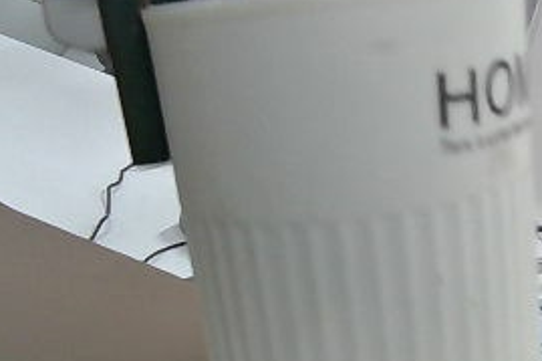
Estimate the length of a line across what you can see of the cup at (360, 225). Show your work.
Real size ~ 8.5 cm
Edge pixels: (189, 245), (532, 206)
Size in pixels = sqrt((532 - 189)**2 + (245 - 206)**2) = 345 px
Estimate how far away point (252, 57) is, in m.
0.202
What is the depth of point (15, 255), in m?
0.626
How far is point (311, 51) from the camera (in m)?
0.198
